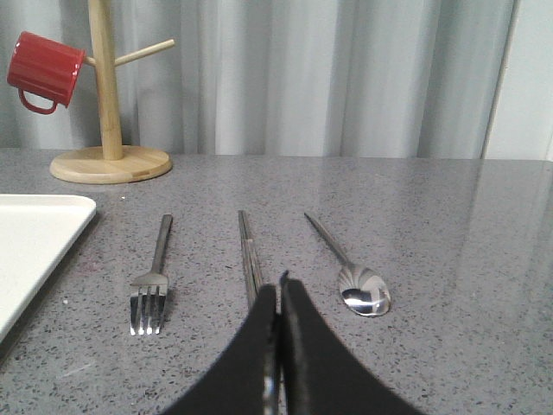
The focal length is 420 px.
Do you see a fork anywhere? Answer yes or no. yes
Please tell me the depth of the point at (255, 370) as seen from the camera. 2.9 in
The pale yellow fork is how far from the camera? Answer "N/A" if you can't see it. N/A
Give a pixel on a spoon, and its distance along the optical axis in inches. Answer "N/A" if you can't see it. (359, 286), 12.2 in
Which one is closer up, the point at (176, 295) or the point at (231, 390)? the point at (231, 390)
